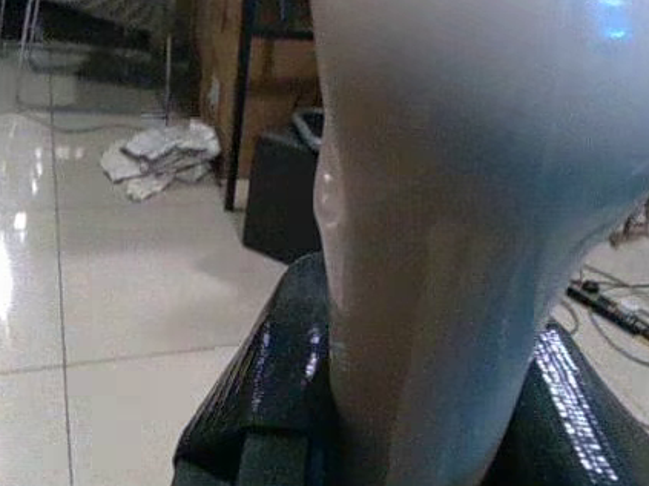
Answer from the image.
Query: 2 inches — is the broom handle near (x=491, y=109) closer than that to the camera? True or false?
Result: False
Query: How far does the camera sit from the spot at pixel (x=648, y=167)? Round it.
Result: 3 inches
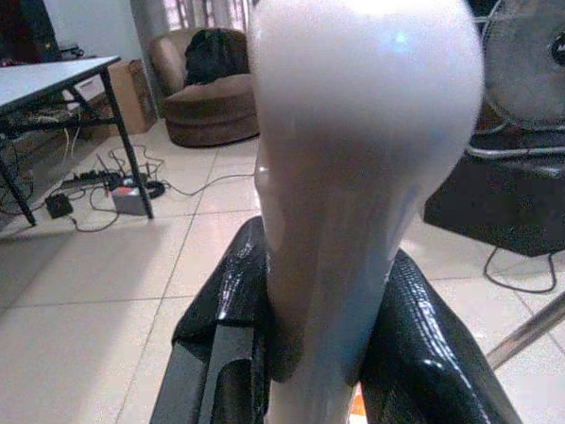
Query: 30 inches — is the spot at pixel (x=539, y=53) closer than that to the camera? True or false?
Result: False
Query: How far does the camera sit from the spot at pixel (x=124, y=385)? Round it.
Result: 36 inches
